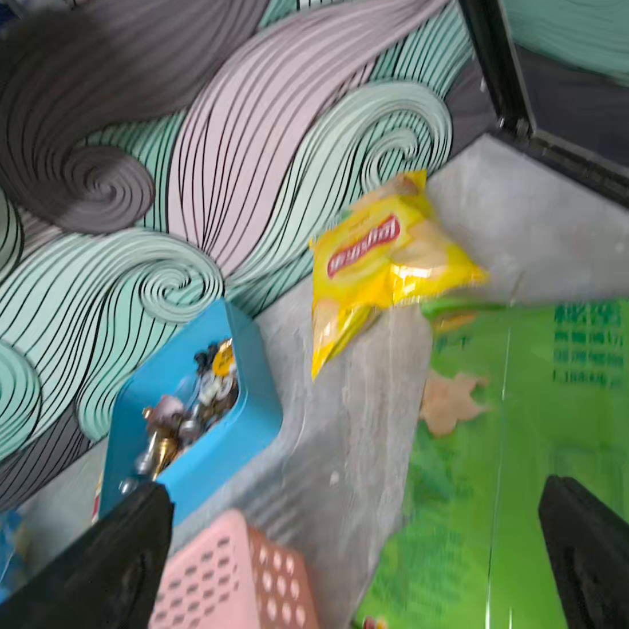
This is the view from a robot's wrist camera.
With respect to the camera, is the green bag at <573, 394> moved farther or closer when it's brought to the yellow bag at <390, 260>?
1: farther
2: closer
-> 1
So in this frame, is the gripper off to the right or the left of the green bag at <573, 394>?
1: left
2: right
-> 1
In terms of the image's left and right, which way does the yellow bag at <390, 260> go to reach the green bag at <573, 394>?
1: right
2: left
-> 1
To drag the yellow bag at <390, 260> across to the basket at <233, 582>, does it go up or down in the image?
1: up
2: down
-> 2
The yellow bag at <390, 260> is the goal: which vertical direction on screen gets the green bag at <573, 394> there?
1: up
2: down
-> 1
